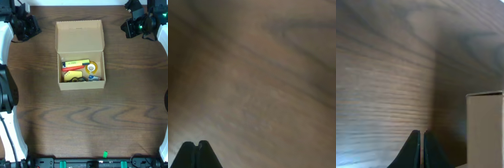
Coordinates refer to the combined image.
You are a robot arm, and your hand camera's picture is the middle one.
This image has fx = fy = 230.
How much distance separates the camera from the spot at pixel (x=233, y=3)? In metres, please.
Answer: Roughly 0.253 m
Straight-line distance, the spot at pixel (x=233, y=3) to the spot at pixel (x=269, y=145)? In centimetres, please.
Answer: Roughly 15.1 cm
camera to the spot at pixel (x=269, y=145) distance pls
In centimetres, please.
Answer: Roughly 22.7 cm
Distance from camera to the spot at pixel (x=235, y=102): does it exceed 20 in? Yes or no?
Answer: No
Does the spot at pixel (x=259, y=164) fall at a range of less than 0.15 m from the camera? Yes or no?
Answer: No
